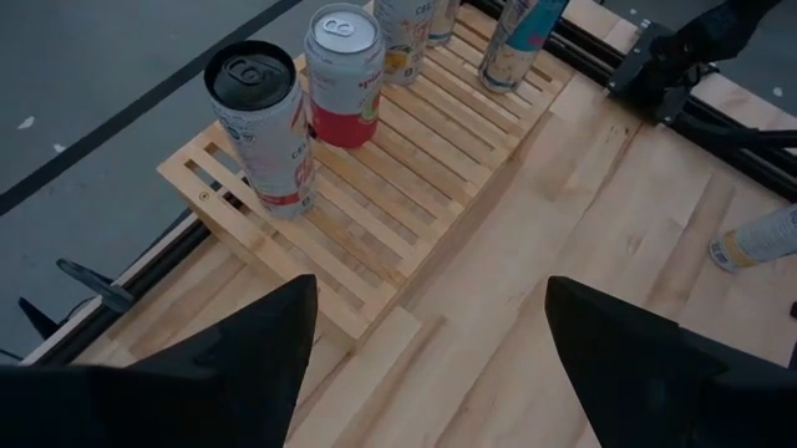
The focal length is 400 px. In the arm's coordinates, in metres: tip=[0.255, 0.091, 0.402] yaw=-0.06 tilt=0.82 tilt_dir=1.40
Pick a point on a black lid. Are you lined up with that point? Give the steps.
Black lid: at (250, 72)
Going straight down, the gripper lands at: (370, 398)
Offset right in the image ≈ -0.093 m
Offset up in the image ≈ 0.165 m
Image right, in the arm's axes = (cos(yaw), sin(yaw)) = (cos(-0.06), sin(-0.06)) = (0.998, -0.060)
Image up, in the arm's axes = (-sin(yaw), cos(yaw)) = (0.060, 0.998)
Move = offset right * image right + offset up * image up = -0.093 * (0.998, -0.060) + 0.165 * (0.060, 0.998) = (-0.083, 0.170) m
New position = tip + move = (0.255, 0.091) + (-0.083, 0.170) = (0.172, 0.261) m
Length of the move = sqrt((-0.083)^2 + 0.170^2) = 0.189 m
Lined up (within 0.02 m)? 0.189 >= 0.02, so no
